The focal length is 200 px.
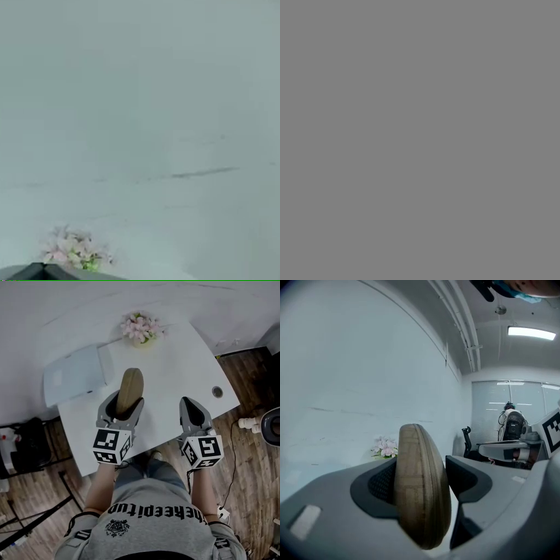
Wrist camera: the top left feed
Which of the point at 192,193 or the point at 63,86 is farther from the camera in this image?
the point at 192,193

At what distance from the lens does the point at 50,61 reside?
0.610 m

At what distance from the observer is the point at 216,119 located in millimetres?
782

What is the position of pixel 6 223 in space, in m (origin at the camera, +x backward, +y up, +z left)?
(-0.450, -0.236, 0.359)

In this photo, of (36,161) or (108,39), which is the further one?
(108,39)

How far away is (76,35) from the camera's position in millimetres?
667

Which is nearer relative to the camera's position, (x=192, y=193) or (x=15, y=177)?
(x=15, y=177)

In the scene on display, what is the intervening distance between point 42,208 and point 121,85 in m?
0.459

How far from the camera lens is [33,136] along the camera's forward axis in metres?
0.536

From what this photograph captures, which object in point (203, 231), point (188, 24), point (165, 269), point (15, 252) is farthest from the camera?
point (188, 24)

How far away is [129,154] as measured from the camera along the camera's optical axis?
2.072 ft

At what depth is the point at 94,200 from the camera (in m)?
0.562

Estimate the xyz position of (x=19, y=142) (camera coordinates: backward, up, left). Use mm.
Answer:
(-517, 0, 340)

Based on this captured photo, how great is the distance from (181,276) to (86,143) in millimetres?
497

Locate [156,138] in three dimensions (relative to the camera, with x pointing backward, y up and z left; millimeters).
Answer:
(-676, 4, -50)

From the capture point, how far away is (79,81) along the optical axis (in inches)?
24.76

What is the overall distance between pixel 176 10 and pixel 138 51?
31.5 centimetres

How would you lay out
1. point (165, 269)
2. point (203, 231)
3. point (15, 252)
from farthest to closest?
point (203, 231)
point (165, 269)
point (15, 252)

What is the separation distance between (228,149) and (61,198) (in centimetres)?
60.0

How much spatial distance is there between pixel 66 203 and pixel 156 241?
30.1 cm

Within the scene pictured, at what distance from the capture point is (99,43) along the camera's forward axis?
2.258 ft

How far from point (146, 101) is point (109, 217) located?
0.384 metres

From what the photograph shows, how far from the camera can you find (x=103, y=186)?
58.1 centimetres
